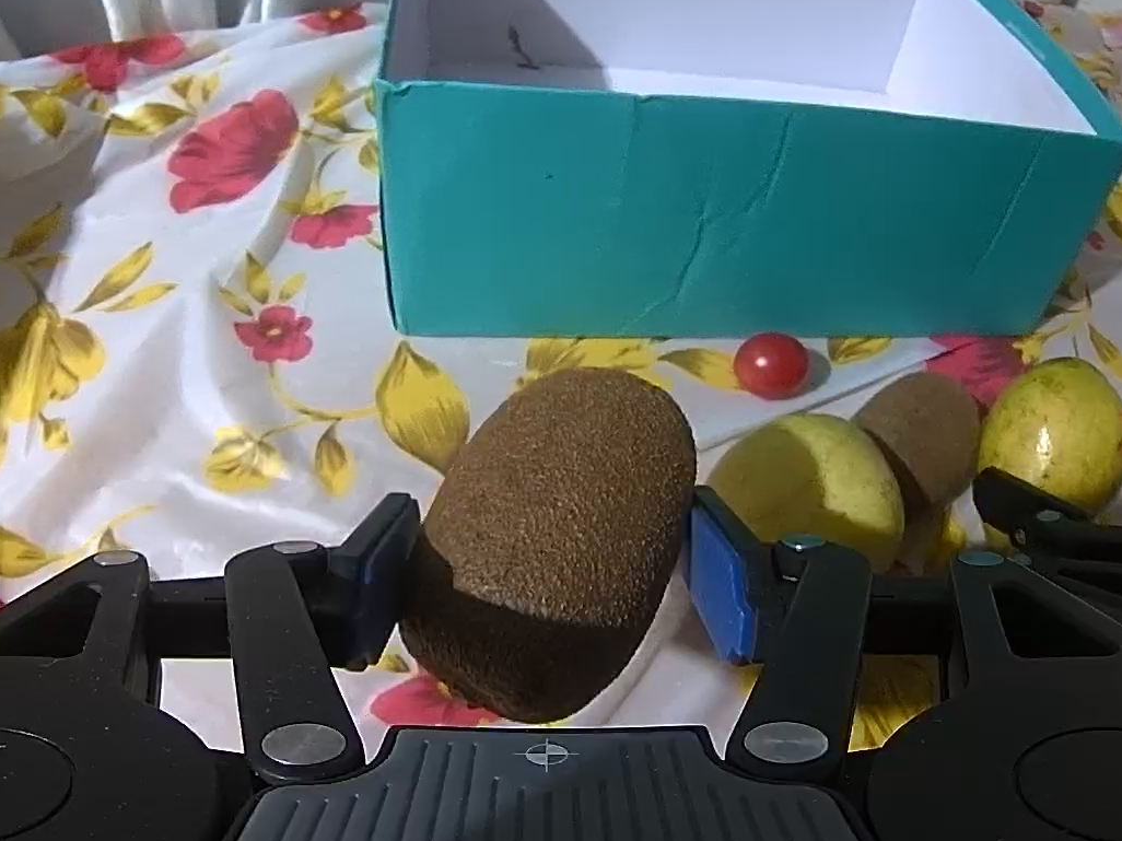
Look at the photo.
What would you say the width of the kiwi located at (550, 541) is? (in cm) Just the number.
4.0
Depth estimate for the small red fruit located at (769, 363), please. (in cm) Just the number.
28.5
